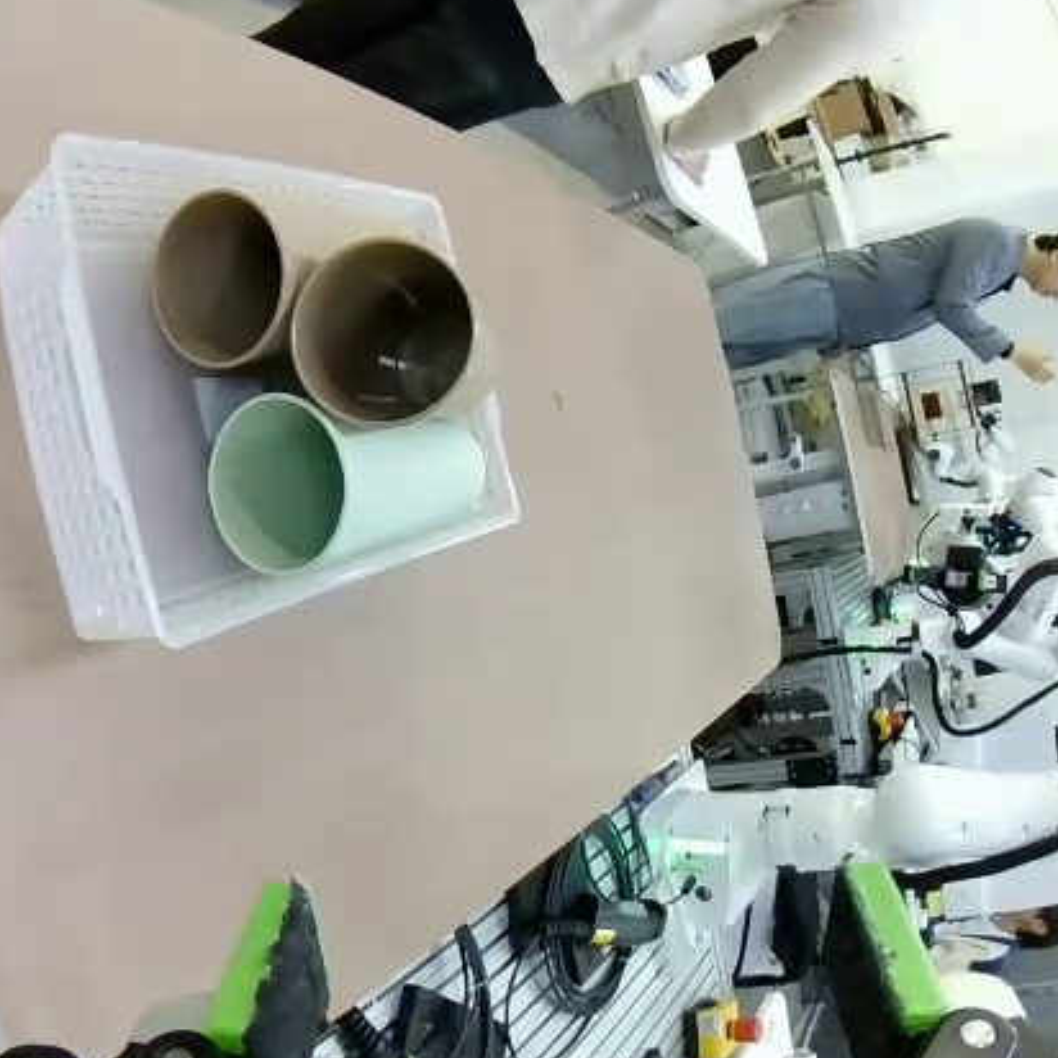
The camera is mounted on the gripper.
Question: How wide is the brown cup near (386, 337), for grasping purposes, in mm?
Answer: Roughly 83 mm

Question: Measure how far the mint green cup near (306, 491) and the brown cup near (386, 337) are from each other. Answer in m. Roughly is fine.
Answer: Roughly 0.09 m

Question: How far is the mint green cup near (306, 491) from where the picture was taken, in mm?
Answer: Roughly 448 mm

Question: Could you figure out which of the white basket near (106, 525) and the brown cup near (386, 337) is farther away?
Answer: The brown cup

